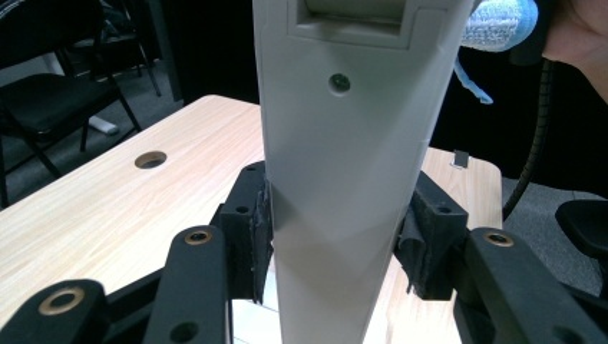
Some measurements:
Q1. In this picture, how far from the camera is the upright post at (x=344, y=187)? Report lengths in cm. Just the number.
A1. 7.9

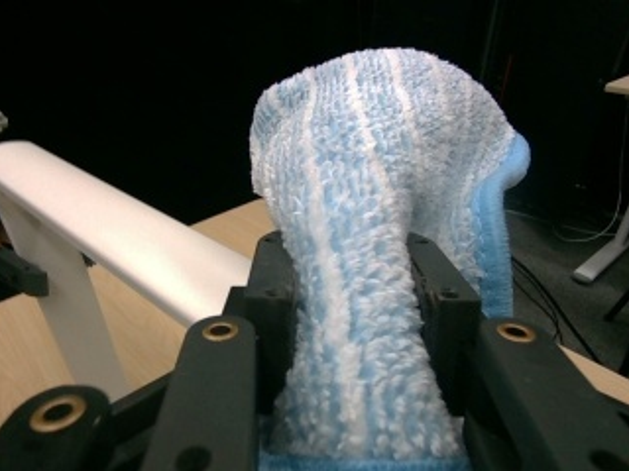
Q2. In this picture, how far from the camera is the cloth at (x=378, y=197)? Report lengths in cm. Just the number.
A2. 8.8

